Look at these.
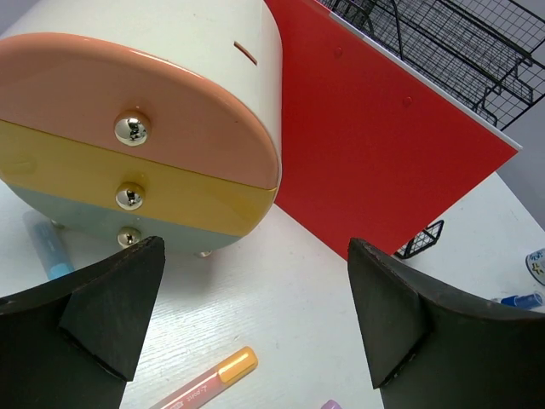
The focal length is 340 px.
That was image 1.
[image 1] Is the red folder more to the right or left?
right

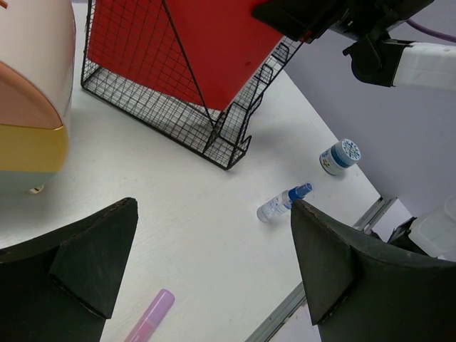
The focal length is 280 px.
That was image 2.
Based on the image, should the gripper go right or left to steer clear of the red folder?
right

